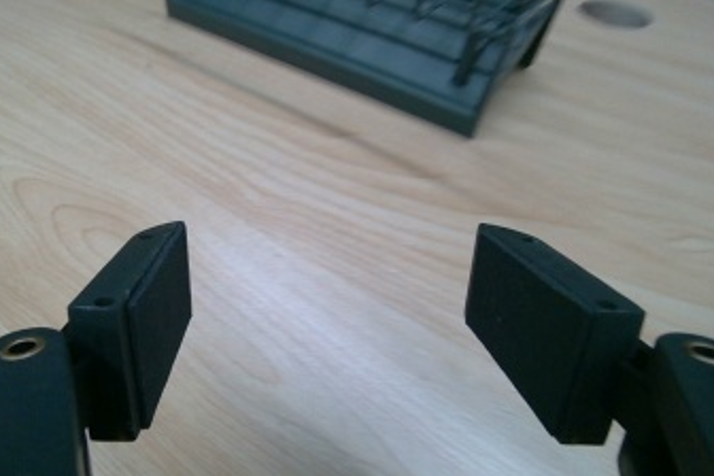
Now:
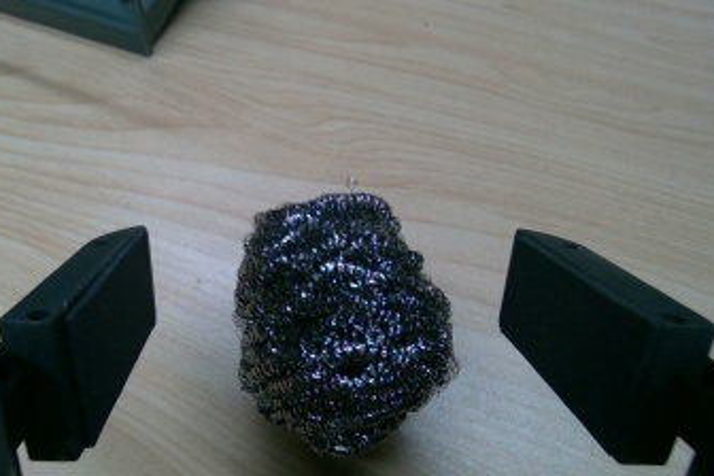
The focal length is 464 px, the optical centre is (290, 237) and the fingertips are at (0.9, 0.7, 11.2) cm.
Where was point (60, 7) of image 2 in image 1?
[385, 79]
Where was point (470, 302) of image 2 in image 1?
out of view
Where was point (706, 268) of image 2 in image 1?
out of view
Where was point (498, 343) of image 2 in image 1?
out of view
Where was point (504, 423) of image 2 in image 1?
out of view
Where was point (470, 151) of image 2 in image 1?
out of view
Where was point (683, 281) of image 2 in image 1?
out of view
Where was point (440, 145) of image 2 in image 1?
out of view
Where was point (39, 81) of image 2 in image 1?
[371, 149]
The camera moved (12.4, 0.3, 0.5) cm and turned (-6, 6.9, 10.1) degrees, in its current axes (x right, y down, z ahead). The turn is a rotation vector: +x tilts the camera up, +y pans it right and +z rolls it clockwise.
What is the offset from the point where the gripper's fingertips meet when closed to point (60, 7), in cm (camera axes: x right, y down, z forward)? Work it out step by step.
Match in image 1: (385, 79)
Lens distortion: small
With the camera's turn undone = (385, 79) rotated by (6, -6.9, -10.1) degrees = (297, 15)
Shift in x = 297 − 60 = 237 px
Pixels from centre = 297 − 290 = 7 px
Depth = (focal length × move right − pixels from centre × move ahead) / shift = (464 × 12.4 − 7 × 0.5) / 237 = (5753.6 − 3.5) / 237 = 5750.1 / 237 = 24.3 cm
Right of the camera ≈ -12.2 cm
Down from the camera ≈ -12.2 cm
Offset = (right, down, depth) − fingertips = (-12.2, -12.2, 24.3) − (0.9, 0.7, 11.2) = (-13.1, -12.9, 13.1) cm
Between the fingers? no
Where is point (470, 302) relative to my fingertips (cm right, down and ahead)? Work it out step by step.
Match in image 1: out of view, so can't triangulate
Estimated depth ≈ 15.6 cm
Right of the camera = (x − centre x) × depth / focal length = (470 − 290) × 15.6 / 464 = 6.1 cm
Down from the camera = (y − centre y) × depth / focal length = (302 − 237) × 15.6 / 464 = 2.2 cm
Offset = (right, down, depth) − fingertips = (6.1, 2.2, 15.6) − (0.9, 0.7, 11.2) = (5.2, 1.5, 4.4) cm
Between the fingers? no
